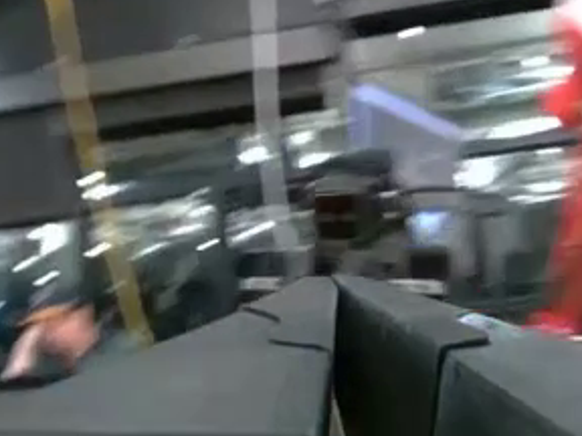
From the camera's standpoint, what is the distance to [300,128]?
3011 mm

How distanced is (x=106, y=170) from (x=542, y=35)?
2.140 meters

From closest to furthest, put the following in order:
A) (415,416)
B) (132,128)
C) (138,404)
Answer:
(138,404)
(415,416)
(132,128)

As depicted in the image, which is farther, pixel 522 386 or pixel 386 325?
pixel 386 325

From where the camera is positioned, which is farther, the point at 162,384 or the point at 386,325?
the point at 386,325

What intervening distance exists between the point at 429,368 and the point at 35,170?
323.0 cm

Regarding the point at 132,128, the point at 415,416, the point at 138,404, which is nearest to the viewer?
the point at 138,404

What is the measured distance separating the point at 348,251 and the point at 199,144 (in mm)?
2602

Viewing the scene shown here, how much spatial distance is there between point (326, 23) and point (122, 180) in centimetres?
119.9

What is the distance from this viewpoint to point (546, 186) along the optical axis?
302.2 centimetres

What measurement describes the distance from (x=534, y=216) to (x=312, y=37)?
51.38 inches

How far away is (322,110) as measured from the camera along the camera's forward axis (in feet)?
9.912

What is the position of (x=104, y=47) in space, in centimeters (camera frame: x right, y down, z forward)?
(-88.5, -80.7, 303.5)

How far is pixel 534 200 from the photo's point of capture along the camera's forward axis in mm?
3029

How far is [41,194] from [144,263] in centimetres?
58.8

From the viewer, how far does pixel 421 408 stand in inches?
2.63

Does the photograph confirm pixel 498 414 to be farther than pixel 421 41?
No

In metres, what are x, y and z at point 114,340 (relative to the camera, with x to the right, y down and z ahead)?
(-0.809, 0.556, 2.978)

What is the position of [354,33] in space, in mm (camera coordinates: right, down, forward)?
(293, -863, 3031)

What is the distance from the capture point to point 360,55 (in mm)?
3108

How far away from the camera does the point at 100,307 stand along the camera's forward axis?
2994 mm

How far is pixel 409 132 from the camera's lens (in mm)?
1208

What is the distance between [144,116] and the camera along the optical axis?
9.938 ft
